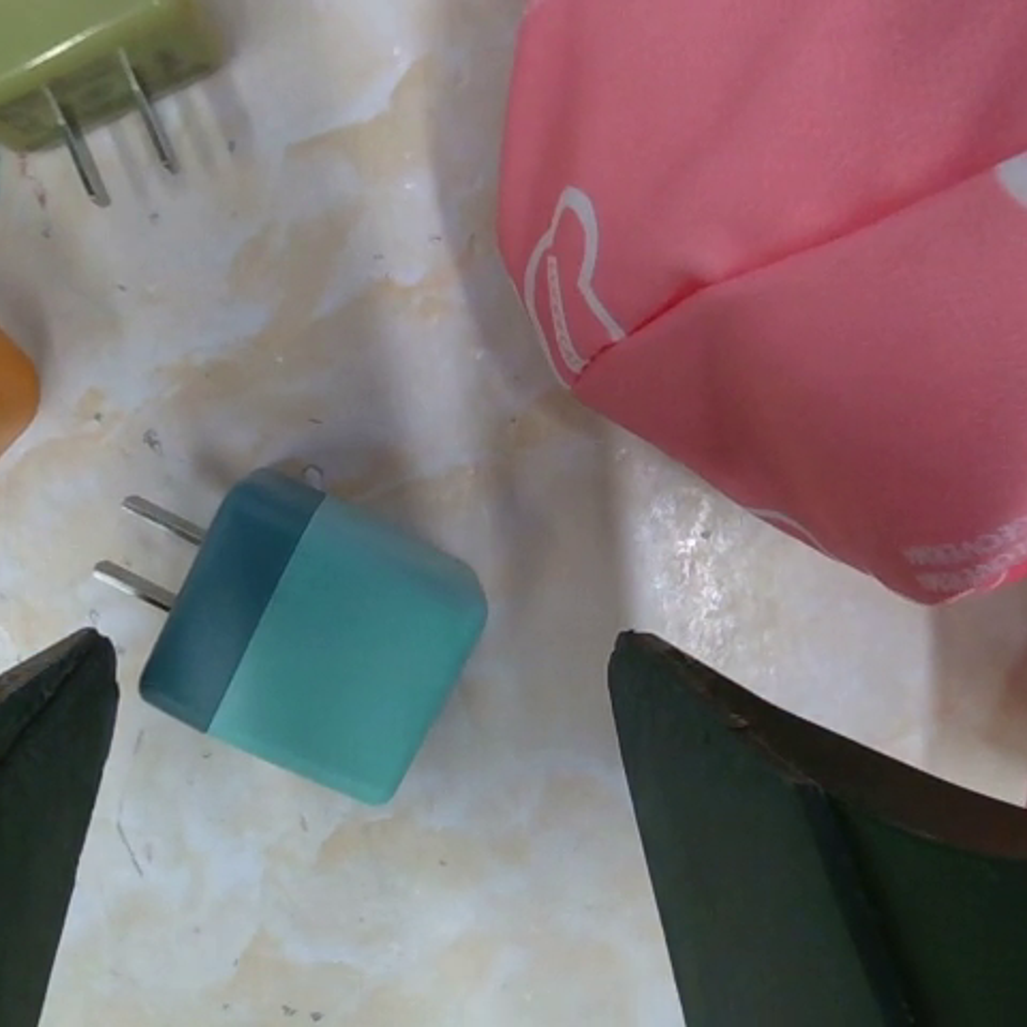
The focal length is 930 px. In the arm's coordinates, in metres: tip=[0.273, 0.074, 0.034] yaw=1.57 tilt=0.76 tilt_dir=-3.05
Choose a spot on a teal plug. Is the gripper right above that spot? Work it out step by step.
Teal plug: at (328, 619)
Where the gripper would land: (369, 647)
Offset right in the image ≈ -0.005 m
Offset up in the image ≈ 0.006 m
Image right, in the arm's axes = (cos(yaw), sin(yaw)) = (cos(1.57), sin(1.57)) = (0.001, 1.000)
Image up, in the arm's axes = (-sin(yaw), cos(yaw)) = (-1.000, 0.001)
Move = offset right × image right + offset up × image up = -0.005 × (0.001, 1.000) + 0.006 × (-1.000, 0.001) = (-0.006, -0.005) m
Goal = tip + move = (0.273, 0.074) + (-0.006, -0.005) = (0.267, 0.069) m
Distance to move = √((-0.006)² + (-0.005)²) = 0.008 m
Lined up (within 0.02 m)? 0.008 < 0.02, so yes
